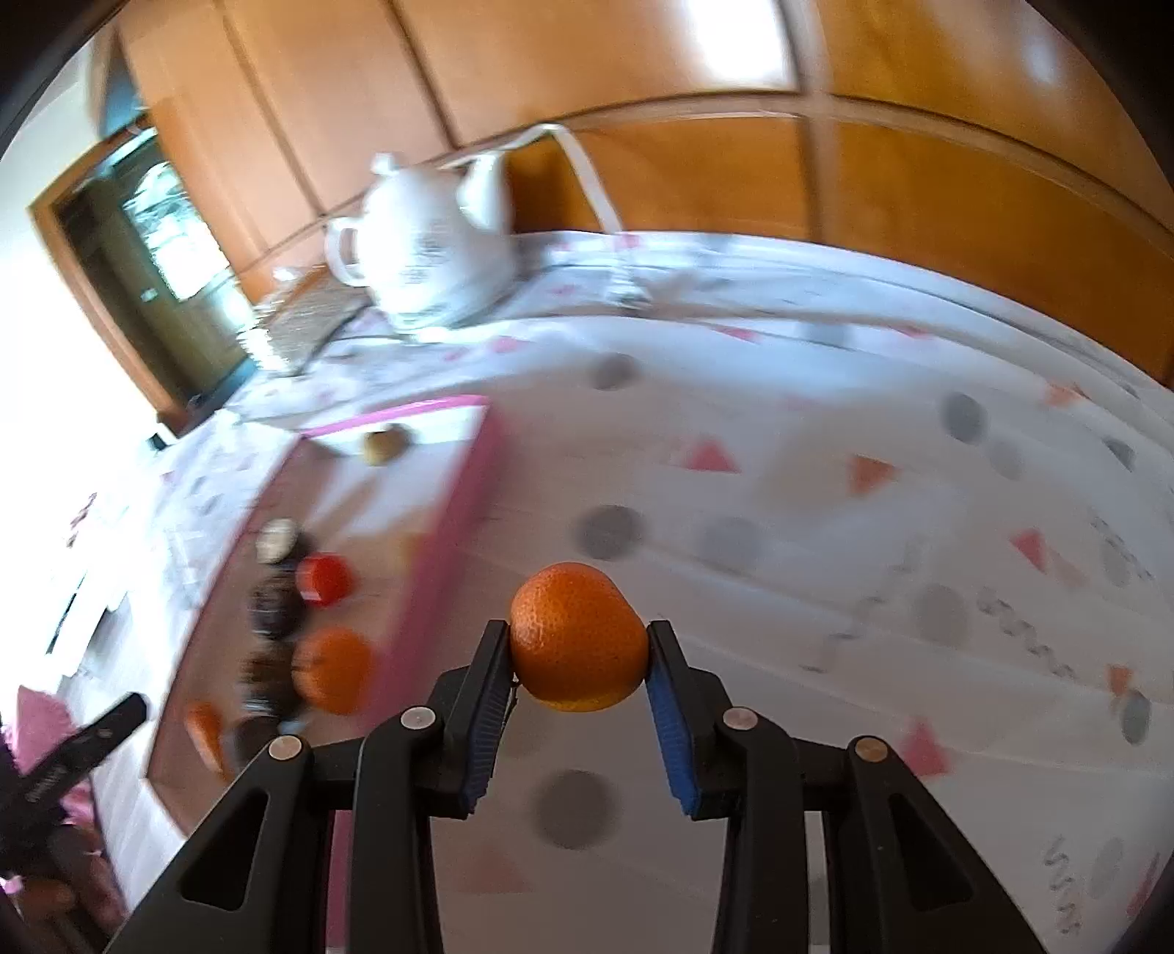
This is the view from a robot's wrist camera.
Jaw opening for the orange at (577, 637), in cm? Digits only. 3.2
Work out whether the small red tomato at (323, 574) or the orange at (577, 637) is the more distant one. small red tomato
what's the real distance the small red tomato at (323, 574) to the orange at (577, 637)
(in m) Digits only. 0.170
